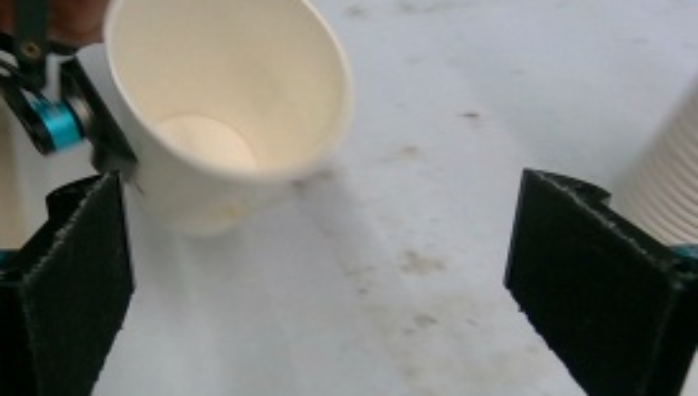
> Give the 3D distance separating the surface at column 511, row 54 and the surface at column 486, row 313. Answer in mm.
203 mm
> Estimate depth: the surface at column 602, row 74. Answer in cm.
38.2 cm
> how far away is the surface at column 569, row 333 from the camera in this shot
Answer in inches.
3.9 in
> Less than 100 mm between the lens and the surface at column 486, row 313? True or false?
False
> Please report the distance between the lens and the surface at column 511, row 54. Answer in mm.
388 mm
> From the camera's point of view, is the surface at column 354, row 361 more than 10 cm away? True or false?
True
